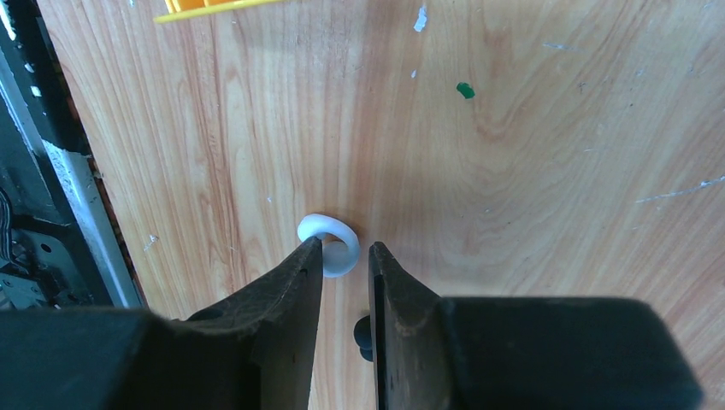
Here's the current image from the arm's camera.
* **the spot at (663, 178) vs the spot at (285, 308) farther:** The spot at (663, 178).
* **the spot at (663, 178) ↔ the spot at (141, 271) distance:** 240 millimeters.
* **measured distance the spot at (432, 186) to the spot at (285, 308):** 75 millimeters.
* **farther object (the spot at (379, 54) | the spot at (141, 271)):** The spot at (141, 271).
